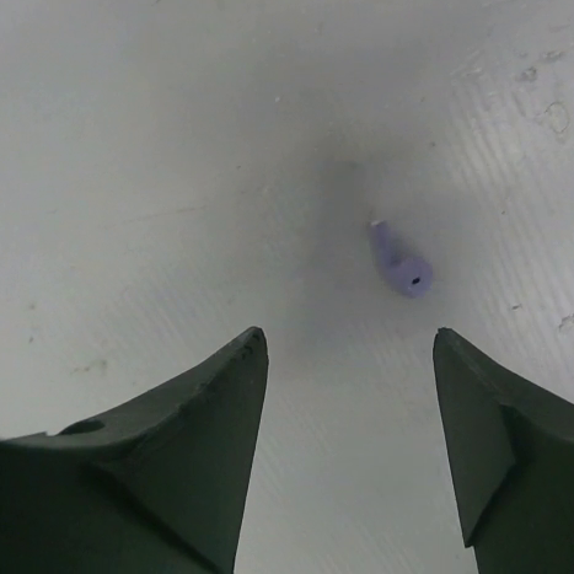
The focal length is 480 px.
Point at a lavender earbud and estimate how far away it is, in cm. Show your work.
Pixel: (409, 275)
Opposite edges: (370, 237), (427, 291)
Size in pixels = √((427 - 370)² + (291 - 237)²) = 79 px
True size ≈ 3.1 cm
Distance from the camera = focal length × true size / size in pixels = 480 × 3.1 / 79 = 18.8 cm
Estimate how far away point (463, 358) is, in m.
0.12
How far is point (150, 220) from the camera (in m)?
0.20
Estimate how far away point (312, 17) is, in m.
0.17
